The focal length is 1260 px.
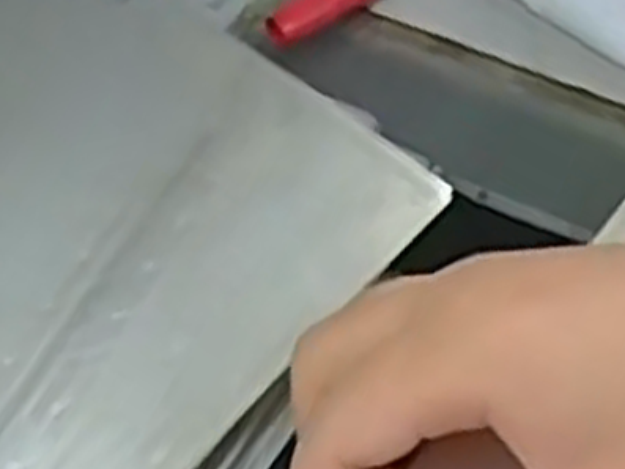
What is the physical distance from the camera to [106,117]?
38.5 centimetres

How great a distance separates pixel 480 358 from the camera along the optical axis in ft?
0.86

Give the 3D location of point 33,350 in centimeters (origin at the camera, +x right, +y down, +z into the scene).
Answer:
(-7.1, 3.0, 33.1)

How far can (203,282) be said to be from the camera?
1.172ft

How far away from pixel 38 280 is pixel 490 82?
180mm

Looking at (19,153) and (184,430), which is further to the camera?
(19,153)

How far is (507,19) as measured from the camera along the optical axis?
0.46m

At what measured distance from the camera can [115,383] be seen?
33.3cm

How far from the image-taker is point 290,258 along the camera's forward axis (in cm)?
36.9

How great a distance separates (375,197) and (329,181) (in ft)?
0.05

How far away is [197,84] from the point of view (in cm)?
39.1

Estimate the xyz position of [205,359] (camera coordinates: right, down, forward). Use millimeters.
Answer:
(-29, 34, 346)

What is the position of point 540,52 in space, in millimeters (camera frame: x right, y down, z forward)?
(81, -64, 443)

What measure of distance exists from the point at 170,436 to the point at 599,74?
0.656 feet

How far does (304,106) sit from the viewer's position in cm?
39.5

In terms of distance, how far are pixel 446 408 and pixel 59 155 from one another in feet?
0.52

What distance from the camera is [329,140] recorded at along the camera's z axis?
39.0cm

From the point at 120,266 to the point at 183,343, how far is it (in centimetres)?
2.7
